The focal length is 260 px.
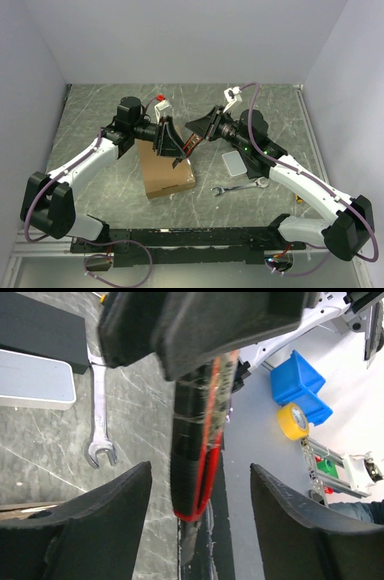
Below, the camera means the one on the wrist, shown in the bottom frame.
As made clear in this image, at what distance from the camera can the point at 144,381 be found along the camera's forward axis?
507 mm

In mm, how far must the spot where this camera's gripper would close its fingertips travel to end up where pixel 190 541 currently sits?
46

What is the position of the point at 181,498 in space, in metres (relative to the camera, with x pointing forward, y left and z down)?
(0.134, 0.005, 0.032)

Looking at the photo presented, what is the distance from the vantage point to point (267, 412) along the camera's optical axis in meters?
0.779

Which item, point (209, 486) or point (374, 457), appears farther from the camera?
point (374, 457)

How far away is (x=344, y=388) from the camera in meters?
1.283

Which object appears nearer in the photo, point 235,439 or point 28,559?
point 28,559

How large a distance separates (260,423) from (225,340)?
0.669 m

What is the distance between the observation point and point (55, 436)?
0.361 m

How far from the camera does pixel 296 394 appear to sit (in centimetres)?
80.0

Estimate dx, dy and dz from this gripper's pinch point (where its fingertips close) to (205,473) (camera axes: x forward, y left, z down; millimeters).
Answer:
(-11, -3, 1)

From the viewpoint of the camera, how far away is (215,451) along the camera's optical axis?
135mm

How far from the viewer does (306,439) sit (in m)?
0.849

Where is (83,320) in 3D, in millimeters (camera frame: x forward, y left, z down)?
(442, 179, -191)

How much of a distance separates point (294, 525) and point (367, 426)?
1919mm

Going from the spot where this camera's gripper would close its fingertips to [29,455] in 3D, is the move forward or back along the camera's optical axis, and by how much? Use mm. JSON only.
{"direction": "forward", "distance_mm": 183}

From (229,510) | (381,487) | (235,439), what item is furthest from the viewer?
(381,487)

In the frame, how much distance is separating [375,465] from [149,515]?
945mm

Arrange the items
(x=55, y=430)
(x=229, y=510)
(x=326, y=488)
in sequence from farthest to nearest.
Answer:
(x=326, y=488) → (x=229, y=510) → (x=55, y=430)

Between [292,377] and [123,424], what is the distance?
0.591m

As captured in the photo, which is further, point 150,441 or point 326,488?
point 326,488

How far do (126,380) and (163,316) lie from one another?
0.434 m

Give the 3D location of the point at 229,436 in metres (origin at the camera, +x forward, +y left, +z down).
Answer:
(0.609, -0.091, 0.001)

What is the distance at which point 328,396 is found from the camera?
131.8cm

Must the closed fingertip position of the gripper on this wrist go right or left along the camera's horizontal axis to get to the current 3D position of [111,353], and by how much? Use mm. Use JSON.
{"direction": "left", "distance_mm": 29}

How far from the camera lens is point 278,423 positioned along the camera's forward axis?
2.639 ft

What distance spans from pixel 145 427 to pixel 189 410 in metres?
0.362
